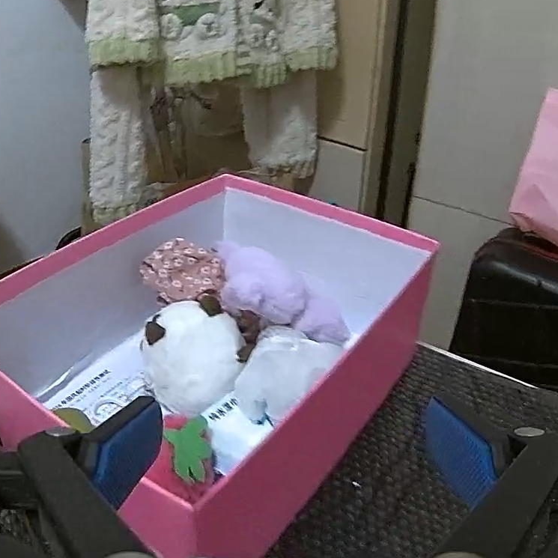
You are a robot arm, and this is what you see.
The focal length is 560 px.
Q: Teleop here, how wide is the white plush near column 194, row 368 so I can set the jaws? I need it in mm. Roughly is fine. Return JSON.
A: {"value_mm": 72}
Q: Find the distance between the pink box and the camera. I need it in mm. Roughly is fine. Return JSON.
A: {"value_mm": 382}
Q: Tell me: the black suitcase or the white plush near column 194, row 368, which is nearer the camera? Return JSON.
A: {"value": "white plush"}
